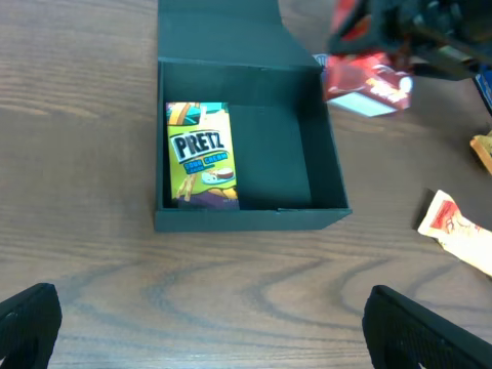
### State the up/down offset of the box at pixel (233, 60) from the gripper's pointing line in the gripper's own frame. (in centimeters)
up by 3.1 cm

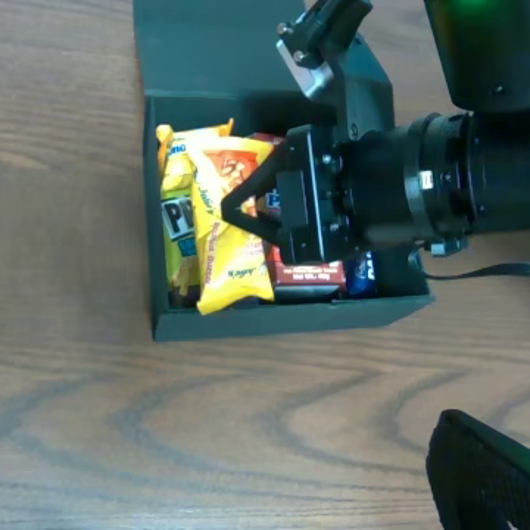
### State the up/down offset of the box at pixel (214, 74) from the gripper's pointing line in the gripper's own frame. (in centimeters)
up by 3.9 cm

